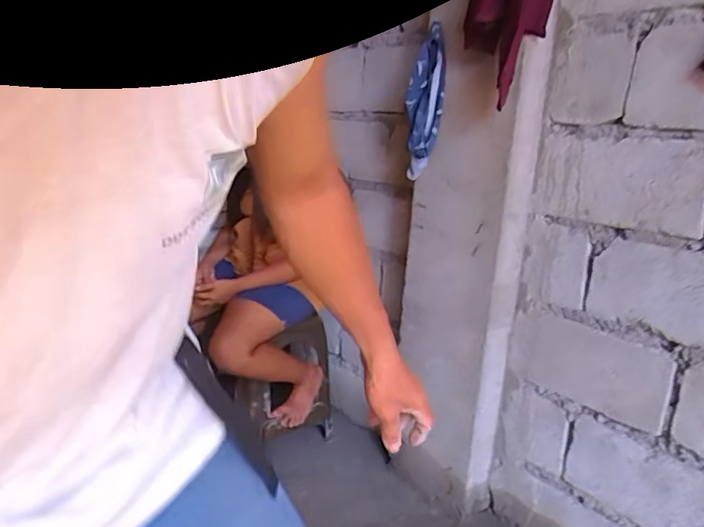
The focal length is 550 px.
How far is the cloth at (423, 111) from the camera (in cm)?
143.1
